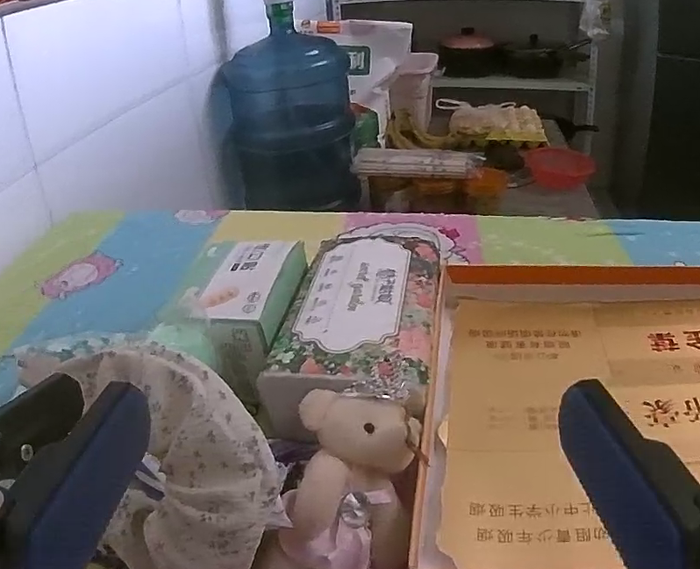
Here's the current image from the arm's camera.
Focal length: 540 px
The range from the camera to the surface at (144,136) is 80.8 cm.
The distance from the surface at (554,131) to the surface at (209,334) is 153.1 cm.
The surface at (122,86) lies at a distance from the surface at (139,71) of about 5.8 cm.
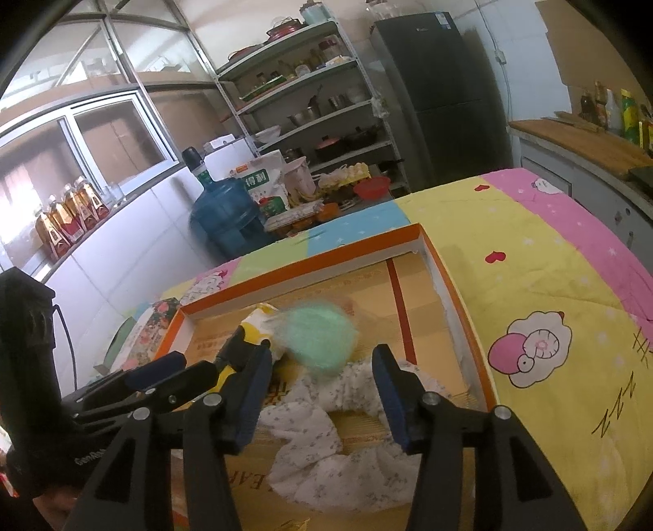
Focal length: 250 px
The range from the camera to the surface at (131,170) is 78.1 cm.
The distance from the surface at (131,170) to the surface at (194,378) is 116.0 cm.
The surface at (432,410) lies at a distance from the surface at (387,367) of about 3.0 cm.
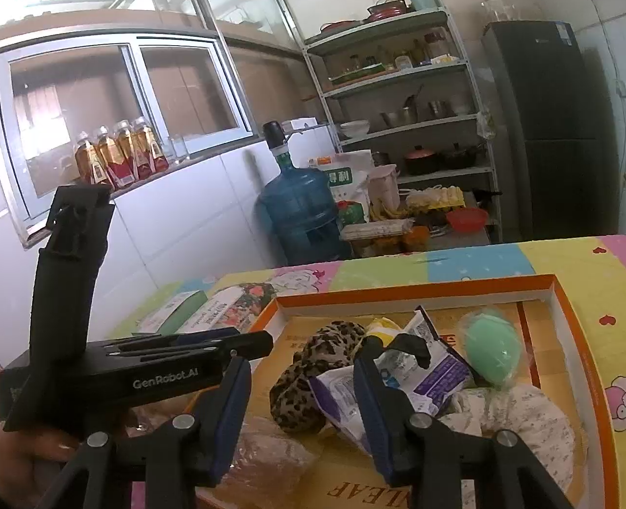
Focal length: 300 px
The range from the camera to the surface at (147,390) is 10.7 cm.
The distance from the surface at (508,80) to the surface at (504,134) is 50.4 cm.
The surface at (343,132) lies at a distance from the surface at (54,369) of about 205.5 cm.
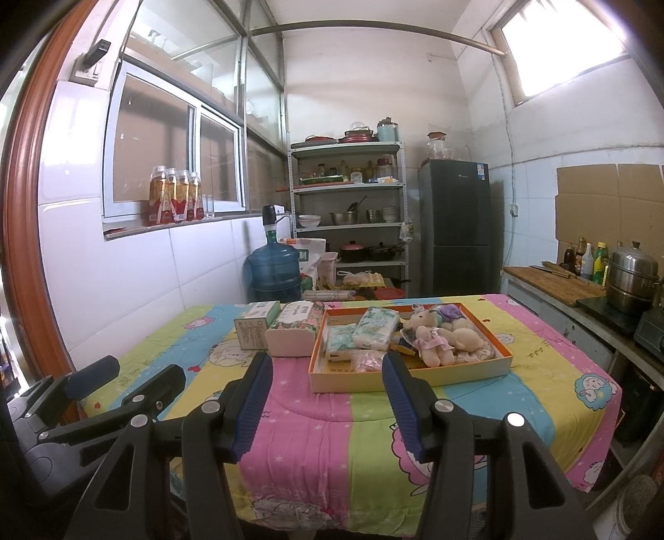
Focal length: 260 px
The range from the camera to the surface at (163,178) is 60.1 cm.
The distance from the surface at (163,178) to the surface at (177,445) is 80.5 cm.
The surface at (339,121) lies at a distance from the surface at (378,77) of about 73.6 cm.
